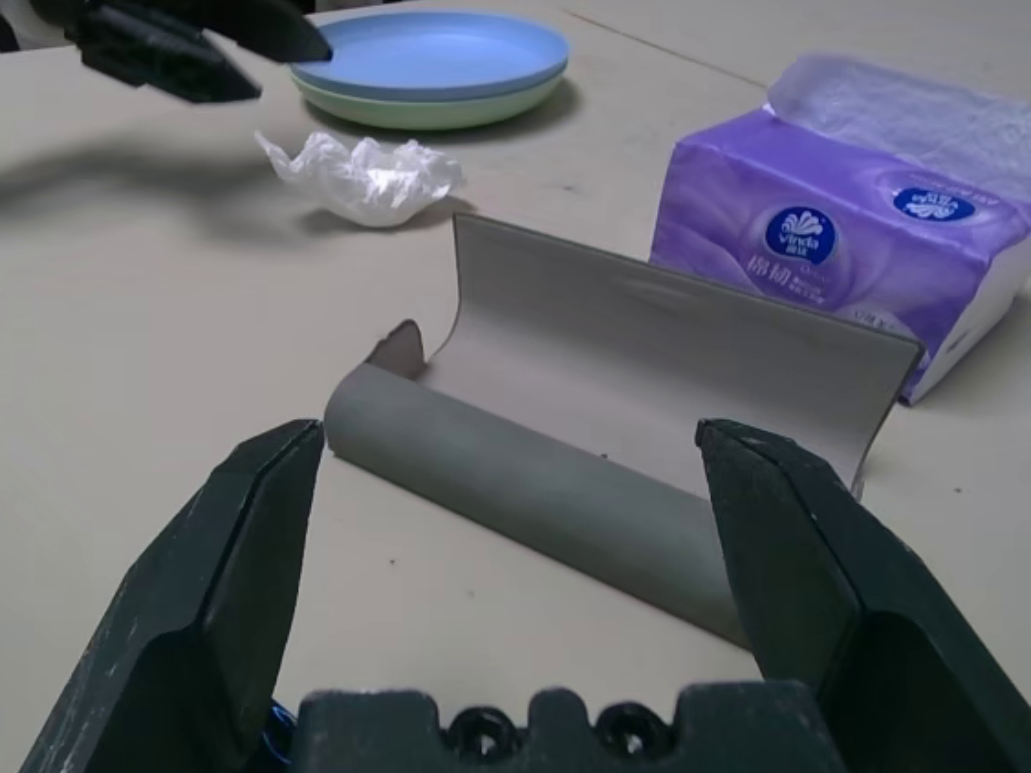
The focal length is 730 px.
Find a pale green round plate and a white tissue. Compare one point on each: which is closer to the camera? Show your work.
Pale green round plate: pixel (381, 114), depth: about 43.5 cm
White tissue: pixel (368, 184), depth: about 34.5 cm
Depths: 34.5 < 43.5
Answer: white tissue
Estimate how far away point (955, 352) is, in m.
0.261
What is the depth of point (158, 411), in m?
0.252
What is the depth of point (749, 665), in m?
0.182
